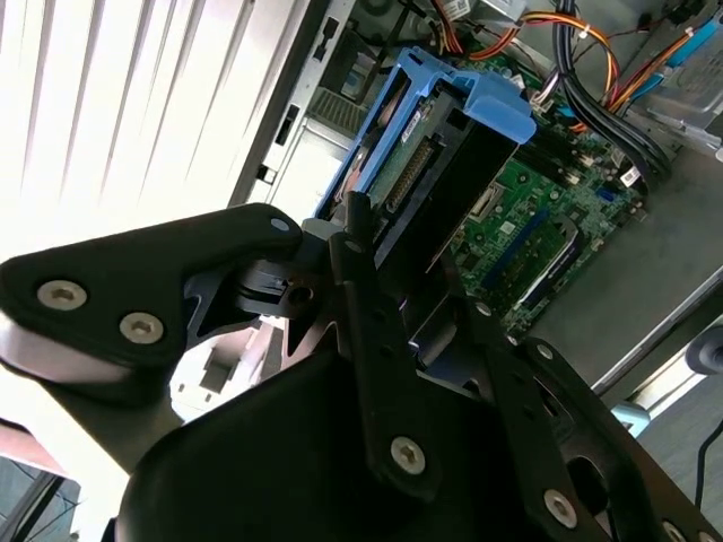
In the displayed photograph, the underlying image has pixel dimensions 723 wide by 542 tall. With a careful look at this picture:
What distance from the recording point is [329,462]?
6.6cm

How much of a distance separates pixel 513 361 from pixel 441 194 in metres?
0.053

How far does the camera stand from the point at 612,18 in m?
0.386

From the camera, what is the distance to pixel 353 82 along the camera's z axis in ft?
0.907

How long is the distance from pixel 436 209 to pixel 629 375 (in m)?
0.324

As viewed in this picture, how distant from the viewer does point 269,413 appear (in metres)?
0.069

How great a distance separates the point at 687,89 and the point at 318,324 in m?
0.357

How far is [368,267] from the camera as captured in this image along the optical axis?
10.9 centimetres

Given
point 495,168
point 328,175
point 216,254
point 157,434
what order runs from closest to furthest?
point 157,434, point 216,254, point 495,168, point 328,175

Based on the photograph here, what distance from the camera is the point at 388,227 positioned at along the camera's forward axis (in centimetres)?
13.8

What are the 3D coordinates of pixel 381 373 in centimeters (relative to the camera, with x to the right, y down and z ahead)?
(0.4, 1.8, 7.7)

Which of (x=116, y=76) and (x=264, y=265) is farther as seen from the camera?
(x=116, y=76)

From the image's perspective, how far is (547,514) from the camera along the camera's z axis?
0.066 meters

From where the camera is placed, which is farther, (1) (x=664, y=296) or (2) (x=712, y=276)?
(1) (x=664, y=296)

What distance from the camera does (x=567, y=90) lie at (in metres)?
0.349

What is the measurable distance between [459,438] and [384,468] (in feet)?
0.078

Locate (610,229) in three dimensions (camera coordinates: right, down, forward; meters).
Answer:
(0.264, -0.041, 0.468)

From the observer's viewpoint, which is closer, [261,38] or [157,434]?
[157,434]

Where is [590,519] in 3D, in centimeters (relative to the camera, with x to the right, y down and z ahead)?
(3.6, 3.9, 6.9)

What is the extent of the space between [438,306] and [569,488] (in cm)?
6.3

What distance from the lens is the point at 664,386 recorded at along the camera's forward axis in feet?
1.967

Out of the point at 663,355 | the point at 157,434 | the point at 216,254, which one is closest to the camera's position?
the point at 157,434

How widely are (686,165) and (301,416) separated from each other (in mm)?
489
